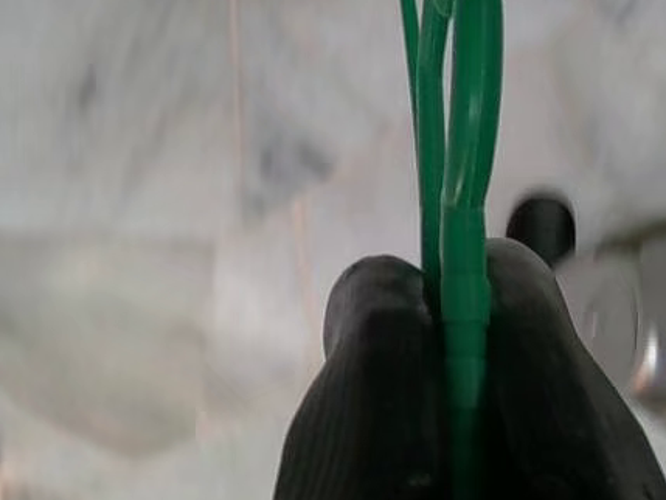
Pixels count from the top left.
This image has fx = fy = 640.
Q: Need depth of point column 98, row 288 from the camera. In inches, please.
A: Estimated at 27.6 inches.
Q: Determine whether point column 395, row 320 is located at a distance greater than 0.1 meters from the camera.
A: no
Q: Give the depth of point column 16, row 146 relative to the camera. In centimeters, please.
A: It's about 69.5 centimeters away.
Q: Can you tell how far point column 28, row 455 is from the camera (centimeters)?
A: It's 74.5 centimeters away.
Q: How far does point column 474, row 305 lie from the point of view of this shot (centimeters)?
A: Maybe 6.9 centimeters.
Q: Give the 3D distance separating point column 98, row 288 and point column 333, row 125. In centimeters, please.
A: roughly 30.6 centimeters
